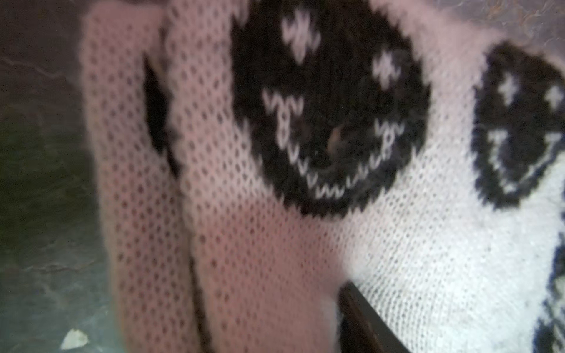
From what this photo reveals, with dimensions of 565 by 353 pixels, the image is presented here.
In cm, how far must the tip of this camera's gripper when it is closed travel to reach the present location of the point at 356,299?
3.5

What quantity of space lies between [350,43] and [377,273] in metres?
0.089

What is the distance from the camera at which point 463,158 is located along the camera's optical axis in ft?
0.238

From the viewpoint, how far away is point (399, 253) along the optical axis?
0.288 feet

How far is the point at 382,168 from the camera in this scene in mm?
71

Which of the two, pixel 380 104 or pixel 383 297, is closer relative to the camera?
pixel 380 104

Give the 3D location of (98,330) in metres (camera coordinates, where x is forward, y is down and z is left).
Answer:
(0.083, 0.061, 0.077)

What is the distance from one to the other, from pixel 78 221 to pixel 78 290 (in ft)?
0.088

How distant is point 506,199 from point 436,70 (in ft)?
0.191

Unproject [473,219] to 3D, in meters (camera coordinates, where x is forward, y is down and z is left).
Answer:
(0.081, 0.017, -0.079)

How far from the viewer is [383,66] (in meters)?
0.064

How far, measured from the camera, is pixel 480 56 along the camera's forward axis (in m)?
0.069

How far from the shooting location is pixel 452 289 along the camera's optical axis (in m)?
0.090

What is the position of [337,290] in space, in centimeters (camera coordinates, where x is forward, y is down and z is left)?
(8.4, 4.6, -2.4)

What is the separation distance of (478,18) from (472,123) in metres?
0.112

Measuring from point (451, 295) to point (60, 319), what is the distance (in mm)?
167

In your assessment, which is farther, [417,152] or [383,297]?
[383,297]

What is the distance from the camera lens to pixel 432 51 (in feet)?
0.214

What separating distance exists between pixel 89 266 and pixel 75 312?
1.9 centimetres

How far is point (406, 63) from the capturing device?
0.064m

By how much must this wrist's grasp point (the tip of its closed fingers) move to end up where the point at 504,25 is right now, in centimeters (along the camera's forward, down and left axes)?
(3.7, -14.5, -15.0)

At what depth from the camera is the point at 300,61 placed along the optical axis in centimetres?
6.1

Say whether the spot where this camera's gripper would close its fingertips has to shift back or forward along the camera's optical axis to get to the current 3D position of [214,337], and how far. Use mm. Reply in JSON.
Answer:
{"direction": "back", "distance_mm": 39}

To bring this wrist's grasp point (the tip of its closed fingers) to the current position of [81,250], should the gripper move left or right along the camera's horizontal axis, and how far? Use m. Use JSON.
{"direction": "left", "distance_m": 0.079}
